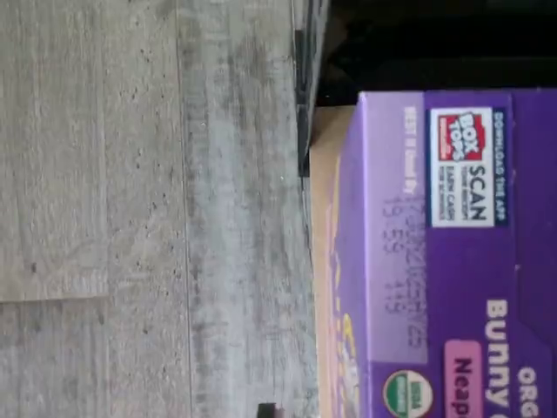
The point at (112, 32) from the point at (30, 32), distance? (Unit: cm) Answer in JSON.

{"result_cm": 6.2}

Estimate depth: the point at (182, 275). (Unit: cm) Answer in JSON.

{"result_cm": 38.2}

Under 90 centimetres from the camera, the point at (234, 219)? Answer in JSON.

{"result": true}

